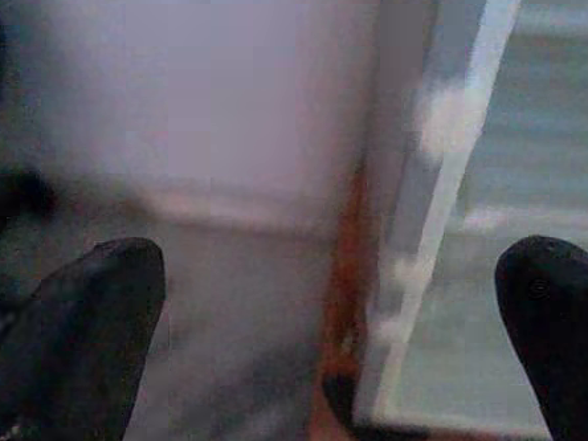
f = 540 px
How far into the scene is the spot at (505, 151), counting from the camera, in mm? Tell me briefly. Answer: Close to 403 millimeters.
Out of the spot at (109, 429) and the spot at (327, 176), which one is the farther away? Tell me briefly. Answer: Probably the spot at (327, 176).
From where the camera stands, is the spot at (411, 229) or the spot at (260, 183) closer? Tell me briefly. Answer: The spot at (411, 229), by the look of it.
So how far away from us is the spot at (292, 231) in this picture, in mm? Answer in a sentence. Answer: The spot at (292, 231) sits about 931 millimeters away.
